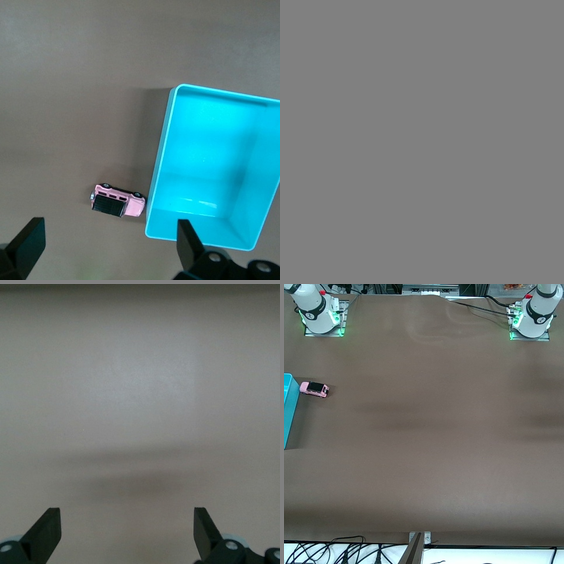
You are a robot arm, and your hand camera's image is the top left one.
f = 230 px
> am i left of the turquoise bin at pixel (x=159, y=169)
Yes
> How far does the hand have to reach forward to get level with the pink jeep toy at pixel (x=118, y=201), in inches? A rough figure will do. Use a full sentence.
Moving straight along its axis, the tool tip reaches the level of the pink jeep toy at pixel (x=118, y=201) after 14in.
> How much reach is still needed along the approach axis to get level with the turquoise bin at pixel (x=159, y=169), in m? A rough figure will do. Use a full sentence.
The approach depth from the fingertips to the turquoise bin at pixel (x=159, y=169) is about 0.26m.
